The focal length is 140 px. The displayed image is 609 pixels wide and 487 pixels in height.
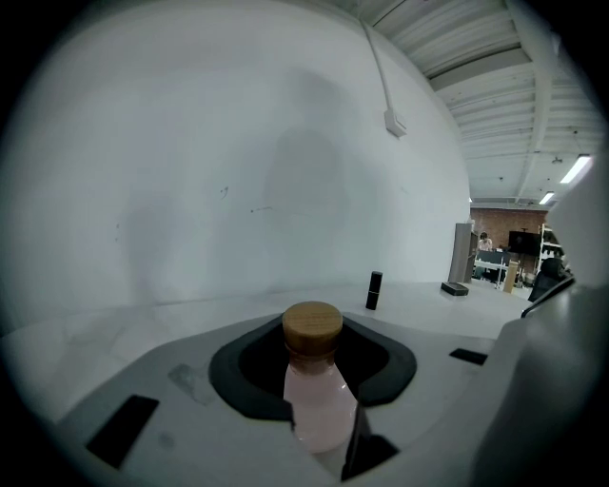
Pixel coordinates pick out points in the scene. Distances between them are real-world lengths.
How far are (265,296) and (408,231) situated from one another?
555 millimetres

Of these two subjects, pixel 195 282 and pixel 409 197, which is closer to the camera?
pixel 195 282

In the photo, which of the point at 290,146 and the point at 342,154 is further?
the point at 342,154

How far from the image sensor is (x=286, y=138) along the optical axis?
28.0 cm

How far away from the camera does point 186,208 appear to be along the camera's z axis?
0.218m

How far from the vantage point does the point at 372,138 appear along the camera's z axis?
38.0 cm

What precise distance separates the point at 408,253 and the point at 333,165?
18.02 inches

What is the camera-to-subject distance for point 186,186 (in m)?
0.214

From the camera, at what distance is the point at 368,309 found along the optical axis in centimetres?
24.6

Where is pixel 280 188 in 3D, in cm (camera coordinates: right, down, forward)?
(-5.5, -11.2, 28.8)

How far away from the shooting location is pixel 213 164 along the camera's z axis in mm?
229

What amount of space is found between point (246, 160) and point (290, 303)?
29.4cm

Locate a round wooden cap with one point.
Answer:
(313, 328)

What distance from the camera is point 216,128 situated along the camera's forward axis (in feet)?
0.716

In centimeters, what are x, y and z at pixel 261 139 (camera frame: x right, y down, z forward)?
(-9.5, -21.7, 25.9)

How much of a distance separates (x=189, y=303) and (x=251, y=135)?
1.152 ft

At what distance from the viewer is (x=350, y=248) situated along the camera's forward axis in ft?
1.240
